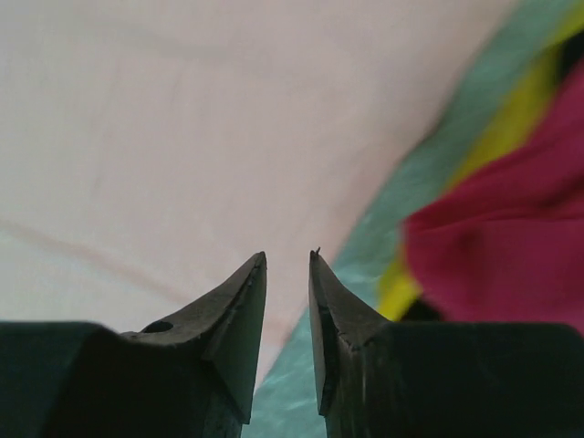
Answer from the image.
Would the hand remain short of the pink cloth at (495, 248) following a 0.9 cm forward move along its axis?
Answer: yes
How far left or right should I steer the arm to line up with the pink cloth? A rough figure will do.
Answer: right by 11 cm
